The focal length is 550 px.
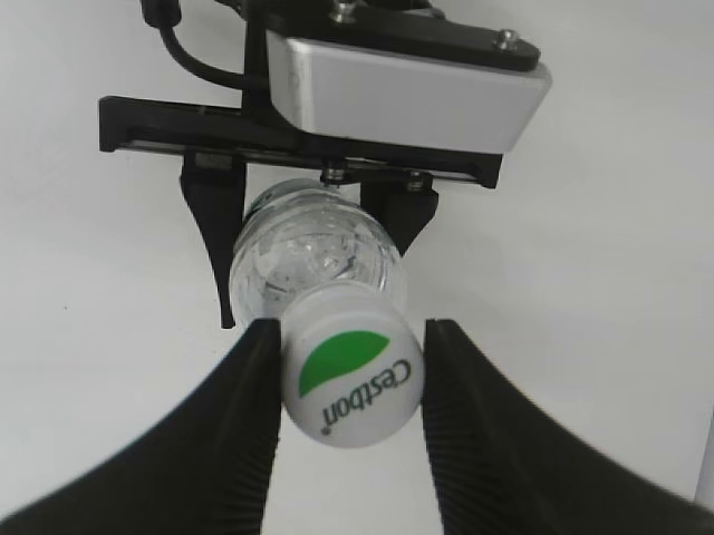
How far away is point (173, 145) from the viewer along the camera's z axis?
18.1 cm

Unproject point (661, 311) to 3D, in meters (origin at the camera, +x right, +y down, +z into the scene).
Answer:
(0.177, 0.038, 0.324)

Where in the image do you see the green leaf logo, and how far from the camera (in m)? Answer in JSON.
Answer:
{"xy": [338, 357], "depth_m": 0.108}

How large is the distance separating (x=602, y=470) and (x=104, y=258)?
9.63 inches

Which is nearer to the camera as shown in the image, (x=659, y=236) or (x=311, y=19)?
(x=311, y=19)

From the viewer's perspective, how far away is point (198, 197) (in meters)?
0.179

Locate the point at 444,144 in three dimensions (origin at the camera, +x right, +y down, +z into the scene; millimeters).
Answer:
(22, -27, 145)

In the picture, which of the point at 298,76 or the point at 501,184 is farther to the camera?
the point at 501,184

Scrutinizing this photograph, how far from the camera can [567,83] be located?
11.09 inches

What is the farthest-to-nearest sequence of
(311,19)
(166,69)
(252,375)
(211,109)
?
(166,69)
(211,109)
(311,19)
(252,375)

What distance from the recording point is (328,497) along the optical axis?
30.5 cm

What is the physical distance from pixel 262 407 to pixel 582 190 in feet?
0.809

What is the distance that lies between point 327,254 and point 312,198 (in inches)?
1.06

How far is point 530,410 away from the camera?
83mm

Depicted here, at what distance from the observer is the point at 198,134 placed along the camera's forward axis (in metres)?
0.180

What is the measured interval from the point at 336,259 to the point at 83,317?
0.541 feet

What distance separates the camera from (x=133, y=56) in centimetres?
24.2

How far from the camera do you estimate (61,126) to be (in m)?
0.244
